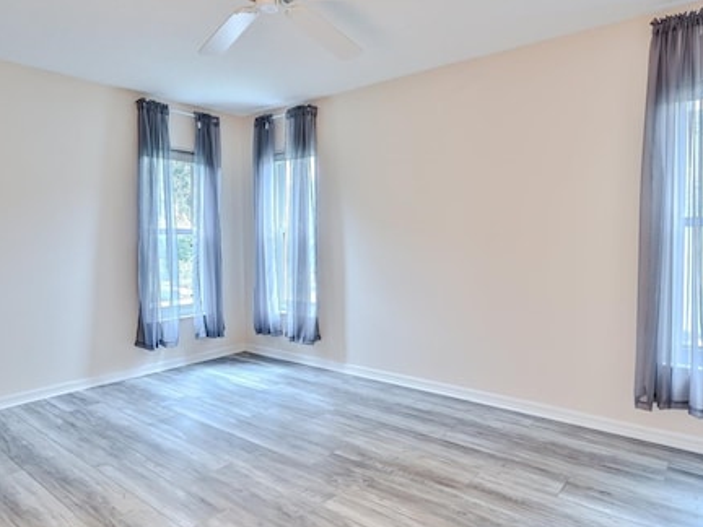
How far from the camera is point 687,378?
2716mm

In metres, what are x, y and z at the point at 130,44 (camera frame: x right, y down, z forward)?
(-1.50, -1.50, 3.22)

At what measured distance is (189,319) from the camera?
4848mm

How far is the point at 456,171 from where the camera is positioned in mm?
3704

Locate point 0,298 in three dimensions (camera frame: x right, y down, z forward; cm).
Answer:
(-262, 25, 364)

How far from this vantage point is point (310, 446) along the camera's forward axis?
300 cm

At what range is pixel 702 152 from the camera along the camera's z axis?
261cm

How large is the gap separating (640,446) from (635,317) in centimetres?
76

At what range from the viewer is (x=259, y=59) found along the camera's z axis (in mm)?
3483

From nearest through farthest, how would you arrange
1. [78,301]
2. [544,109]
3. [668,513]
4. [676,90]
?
[668,513] → [676,90] → [544,109] → [78,301]

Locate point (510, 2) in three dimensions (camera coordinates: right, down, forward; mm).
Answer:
(916, -1508, 2662)

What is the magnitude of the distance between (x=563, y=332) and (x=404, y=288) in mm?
1321

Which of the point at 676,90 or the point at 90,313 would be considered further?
the point at 90,313

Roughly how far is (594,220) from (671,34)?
115cm

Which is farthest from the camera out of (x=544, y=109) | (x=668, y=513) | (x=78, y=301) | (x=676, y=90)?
(x=78, y=301)

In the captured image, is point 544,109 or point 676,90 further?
point 544,109

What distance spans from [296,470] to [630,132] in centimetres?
284

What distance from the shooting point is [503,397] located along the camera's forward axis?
356 cm

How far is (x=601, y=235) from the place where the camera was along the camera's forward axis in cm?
308

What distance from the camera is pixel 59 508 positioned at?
2.35 m

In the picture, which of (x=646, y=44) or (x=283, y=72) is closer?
(x=646, y=44)

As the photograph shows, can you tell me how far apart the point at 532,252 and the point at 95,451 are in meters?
3.10

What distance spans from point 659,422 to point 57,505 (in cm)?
334
